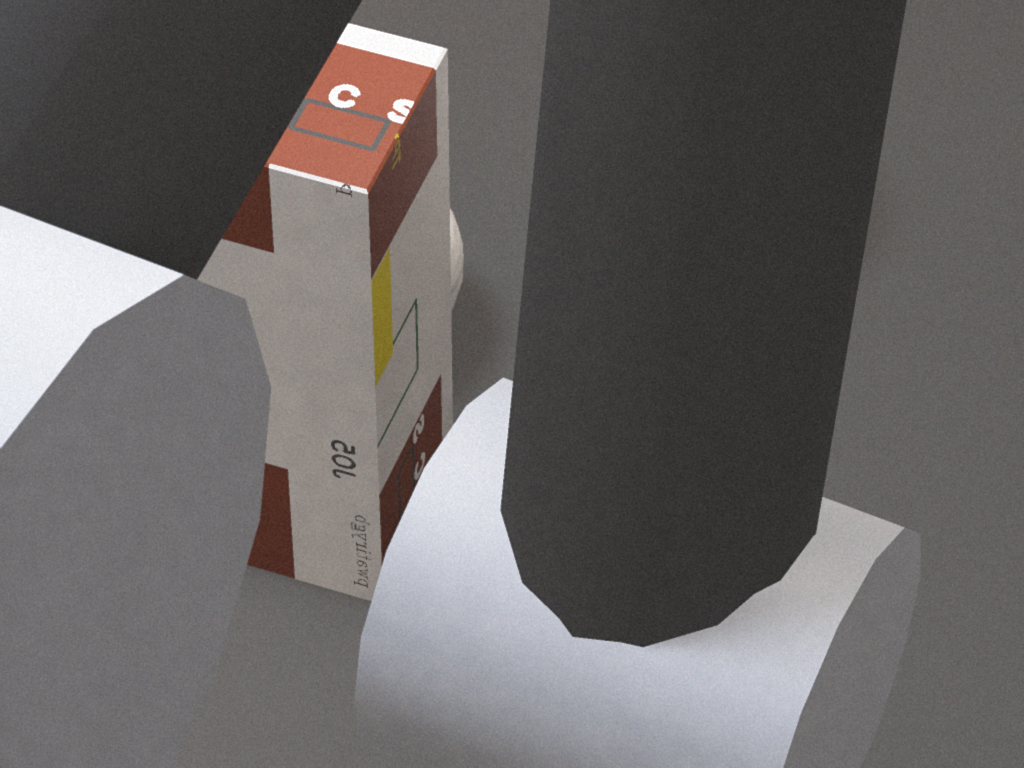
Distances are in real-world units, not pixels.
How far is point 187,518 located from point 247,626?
63.6cm

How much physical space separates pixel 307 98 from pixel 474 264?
0.678ft

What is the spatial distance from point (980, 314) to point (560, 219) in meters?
0.399

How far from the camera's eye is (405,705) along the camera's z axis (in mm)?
920

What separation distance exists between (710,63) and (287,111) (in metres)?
0.274

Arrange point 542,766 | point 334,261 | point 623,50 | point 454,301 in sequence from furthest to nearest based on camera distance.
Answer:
point 454,301 → point 334,261 → point 542,766 → point 623,50

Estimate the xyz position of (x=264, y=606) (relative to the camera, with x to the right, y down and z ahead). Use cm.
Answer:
(-7.3, 6.5, 112.9)

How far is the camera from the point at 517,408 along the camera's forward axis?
883 millimetres

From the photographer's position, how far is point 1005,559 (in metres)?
1.141

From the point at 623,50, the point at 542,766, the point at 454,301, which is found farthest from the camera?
the point at 454,301

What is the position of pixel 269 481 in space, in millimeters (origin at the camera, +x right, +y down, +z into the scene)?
(-70, 28, 1105)

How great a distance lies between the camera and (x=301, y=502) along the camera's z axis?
110.6 cm

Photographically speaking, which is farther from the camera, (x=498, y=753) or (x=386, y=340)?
(x=386, y=340)

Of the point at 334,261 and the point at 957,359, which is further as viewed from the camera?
the point at 957,359

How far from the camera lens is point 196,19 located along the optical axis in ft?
1.619

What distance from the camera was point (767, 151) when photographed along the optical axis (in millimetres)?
801

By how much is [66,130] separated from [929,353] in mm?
740

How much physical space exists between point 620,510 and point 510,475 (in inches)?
1.52

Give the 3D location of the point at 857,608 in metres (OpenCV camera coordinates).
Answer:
(0.081, 0.052, 0.898)

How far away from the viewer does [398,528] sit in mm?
912

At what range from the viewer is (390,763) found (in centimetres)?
109.2

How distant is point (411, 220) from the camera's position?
1.047 metres

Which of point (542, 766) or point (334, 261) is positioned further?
point (334, 261)
